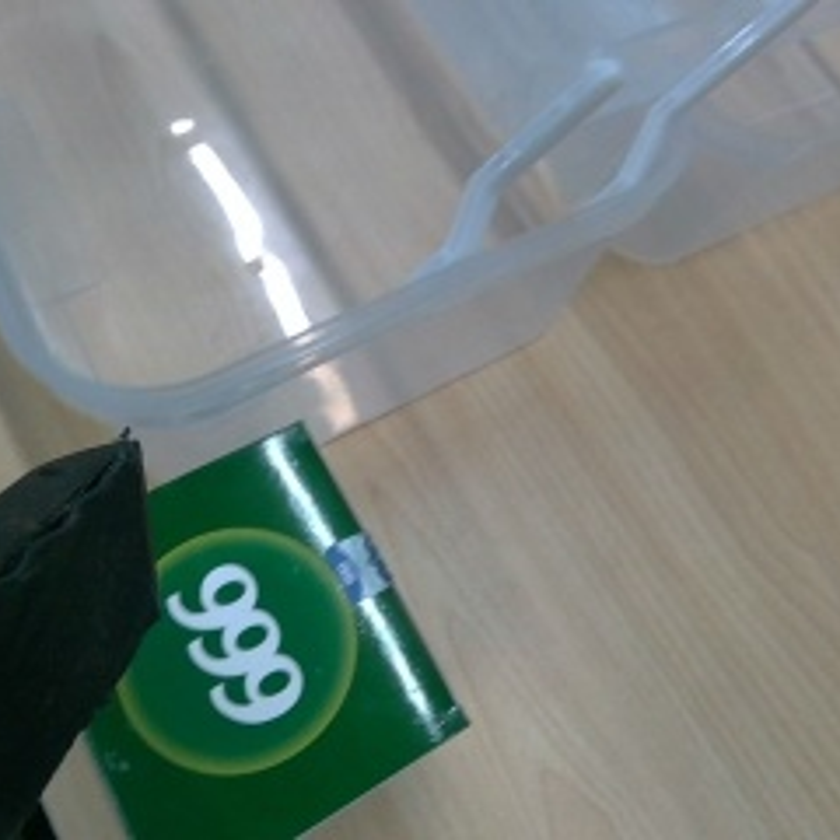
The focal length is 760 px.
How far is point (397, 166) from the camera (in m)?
0.316
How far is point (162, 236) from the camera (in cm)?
28.7
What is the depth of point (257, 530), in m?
0.182
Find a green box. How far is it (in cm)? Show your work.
Location: (285, 698)
Opposite edges: (93, 733), (386, 576)
Apparent span = sqrt((386 - 93)**2 + (733 - 576)**2) = 332 px
Actual span ~ 7.2 cm
Depth = focal length * actual span / apparent span = 760 * 7.2 / 332 = 16.5 cm
